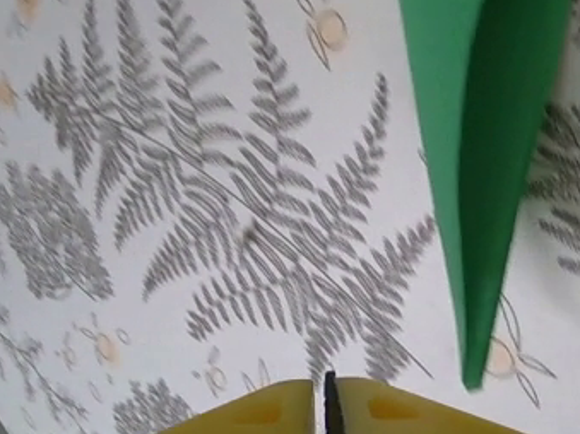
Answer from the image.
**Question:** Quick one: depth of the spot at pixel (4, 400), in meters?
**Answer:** 0.303 meters.

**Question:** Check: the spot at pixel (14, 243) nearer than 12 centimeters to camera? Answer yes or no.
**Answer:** No.

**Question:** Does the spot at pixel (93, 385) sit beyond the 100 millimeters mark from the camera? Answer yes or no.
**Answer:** Yes.

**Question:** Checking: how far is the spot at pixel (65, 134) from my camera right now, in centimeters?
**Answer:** 21.8 centimeters.

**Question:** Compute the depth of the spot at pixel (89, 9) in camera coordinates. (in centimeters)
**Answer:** 19.3 centimeters.

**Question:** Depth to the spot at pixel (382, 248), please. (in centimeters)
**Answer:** 14.3 centimeters.

